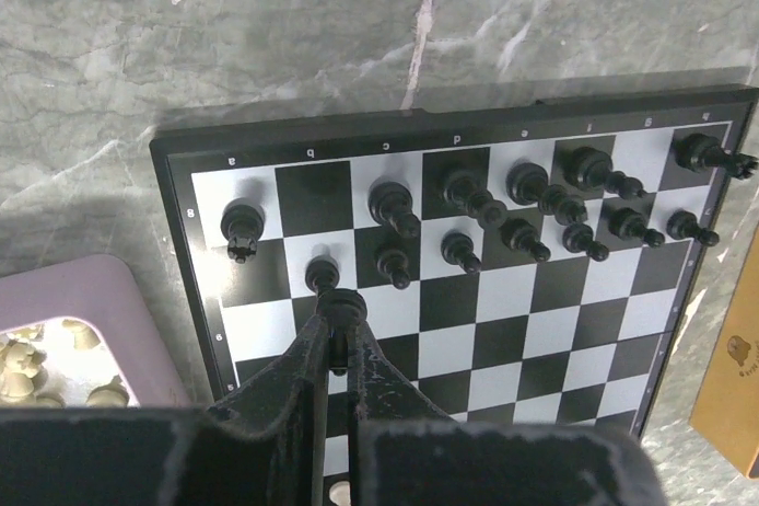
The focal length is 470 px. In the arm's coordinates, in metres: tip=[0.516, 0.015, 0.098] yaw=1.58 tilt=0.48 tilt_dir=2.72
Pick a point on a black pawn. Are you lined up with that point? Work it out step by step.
Black pawn: at (682, 227)
Going straight down, the gripper lands at: (315, 236)
Error right in the picture ≈ 0.190 m
Error up in the picture ≈ -0.005 m
Picture right, in the arm's axes = (cos(yaw), sin(yaw)) = (cos(1.58), sin(1.58)) = (-0.009, 1.000)
Picture up, in the arm's axes = (-sin(yaw), cos(yaw)) = (-1.000, -0.009)
Move = error right * picture right + error up * picture up = 0.190 * (-0.009, 1.000) + (-0.005) * (-1.000, -0.009) = (0.003, 0.190) m
Goal = tip + move = (0.516, 0.015) + (0.003, 0.190) = (0.519, 0.205) m
Distance to move = sqrt(0.003^2 + 0.190^2) = 0.190 m
Lined up (within 0.02 m)? 0.190 >= 0.02, so no
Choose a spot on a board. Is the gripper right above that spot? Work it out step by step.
Board: at (528, 342)
Going straight down, the gripper lands at: (315, 236)
Error right in the picture ≈ 0.120 m
Error up in the picture ≈ -0.074 m
Picture right, in the arm's axes = (cos(yaw), sin(yaw)) = (cos(1.58), sin(1.58)) = (-0.009, 1.000)
Picture up, in the arm's axes = (-sin(yaw), cos(yaw)) = (-1.000, -0.009)
Move = error right * picture right + error up * picture up = 0.120 * (-0.009, 1.000) + (-0.074) * (-1.000, -0.009) = (0.073, 0.121) m
Goal = tip + move = (0.516, 0.015) + (0.073, 0.121) = (0.589, 0.136) m
Distance to move = sqrt(0.073^2 + 0.121^2) = 0.141 m
Lined up (within 0.02 m)? 0.141 >= 0.02, so no
